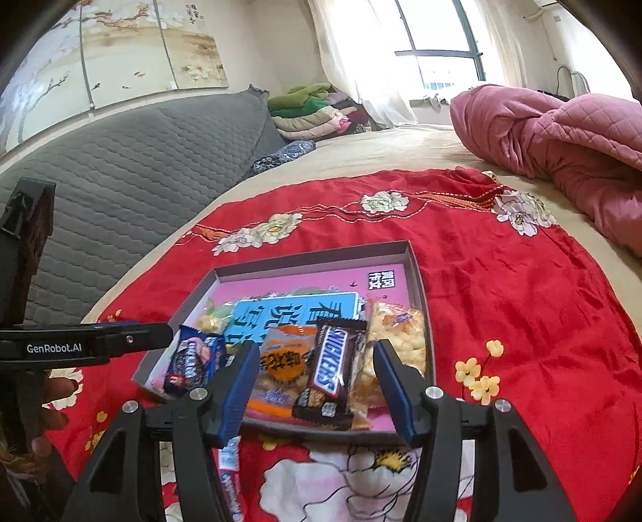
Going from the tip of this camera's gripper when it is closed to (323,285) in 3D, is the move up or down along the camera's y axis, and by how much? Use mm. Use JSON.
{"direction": "up", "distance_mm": 31}

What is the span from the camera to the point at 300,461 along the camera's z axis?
14.0 cm

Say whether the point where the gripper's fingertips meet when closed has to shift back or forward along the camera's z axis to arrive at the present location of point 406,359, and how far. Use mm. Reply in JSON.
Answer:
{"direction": "forward", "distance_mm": 26}

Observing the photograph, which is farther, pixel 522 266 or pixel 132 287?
pixel 132 287

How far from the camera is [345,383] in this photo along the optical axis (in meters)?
0.154

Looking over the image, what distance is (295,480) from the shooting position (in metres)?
0.130

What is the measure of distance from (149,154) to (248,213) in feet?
1.814

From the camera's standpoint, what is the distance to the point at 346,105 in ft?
6.101

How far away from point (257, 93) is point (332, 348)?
6.493ft

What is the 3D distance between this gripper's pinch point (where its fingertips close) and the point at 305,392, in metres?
0.045

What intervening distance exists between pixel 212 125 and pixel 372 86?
1.794 metres

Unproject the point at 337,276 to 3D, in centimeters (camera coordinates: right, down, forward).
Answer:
(2.4, -0.6, 31.1)

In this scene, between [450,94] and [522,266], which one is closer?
[522,266]

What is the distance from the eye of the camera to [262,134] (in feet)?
4.472

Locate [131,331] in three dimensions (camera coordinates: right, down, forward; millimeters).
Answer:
(-116, 31, 119)

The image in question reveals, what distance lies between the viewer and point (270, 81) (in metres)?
1.743

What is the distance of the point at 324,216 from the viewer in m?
0.452

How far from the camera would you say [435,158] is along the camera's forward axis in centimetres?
64.5

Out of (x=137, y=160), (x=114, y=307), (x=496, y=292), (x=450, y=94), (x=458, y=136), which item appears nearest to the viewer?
(x=496, y=292)

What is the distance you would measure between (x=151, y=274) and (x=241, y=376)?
21.16 inches

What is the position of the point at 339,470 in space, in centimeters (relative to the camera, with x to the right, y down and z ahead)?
(1.4, 12.8, 13.0)

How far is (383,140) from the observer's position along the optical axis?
1042mm

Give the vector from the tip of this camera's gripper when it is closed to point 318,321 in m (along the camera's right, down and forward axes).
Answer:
(-0.001, -0.003, 0.070)

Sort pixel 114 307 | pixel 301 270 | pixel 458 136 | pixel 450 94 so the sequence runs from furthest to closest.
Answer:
1. pixel 450 94
2. pixel 458 136
3. pixel 114 307
4. pixel 301 270

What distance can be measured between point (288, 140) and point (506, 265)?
5.891 feet

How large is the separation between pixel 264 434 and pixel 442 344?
16.3 centimetres
